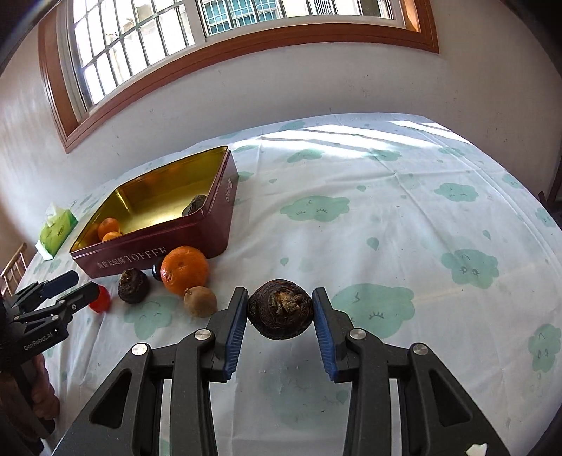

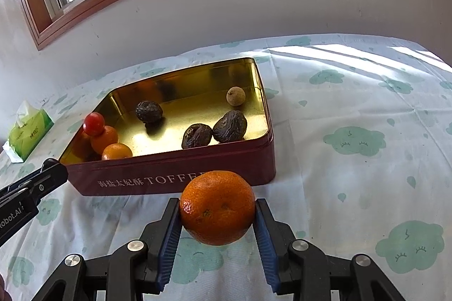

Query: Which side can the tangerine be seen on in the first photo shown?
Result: left
